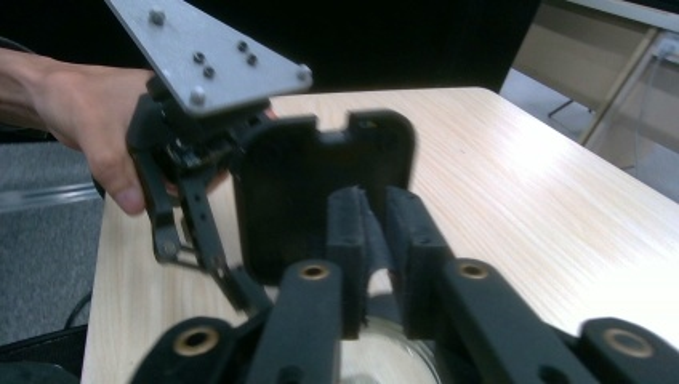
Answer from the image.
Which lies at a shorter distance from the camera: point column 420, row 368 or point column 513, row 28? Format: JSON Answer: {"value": "point column 420, row 368"}
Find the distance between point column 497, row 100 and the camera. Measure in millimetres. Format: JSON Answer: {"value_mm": 587}
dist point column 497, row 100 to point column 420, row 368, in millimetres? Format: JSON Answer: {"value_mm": 503}
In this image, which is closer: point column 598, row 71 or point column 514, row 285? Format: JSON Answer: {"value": "point column 514, row 285"}
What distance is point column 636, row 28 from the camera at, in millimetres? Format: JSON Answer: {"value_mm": 1263}
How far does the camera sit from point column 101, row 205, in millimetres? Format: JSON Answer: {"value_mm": 1165}
